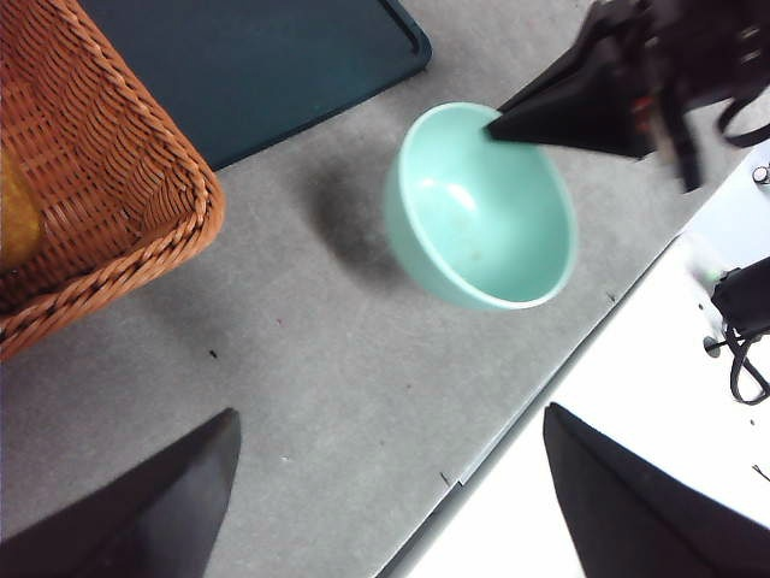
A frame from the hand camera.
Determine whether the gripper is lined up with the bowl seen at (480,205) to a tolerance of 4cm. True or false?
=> false
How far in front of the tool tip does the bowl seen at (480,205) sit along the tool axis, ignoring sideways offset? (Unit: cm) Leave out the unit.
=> 26.6
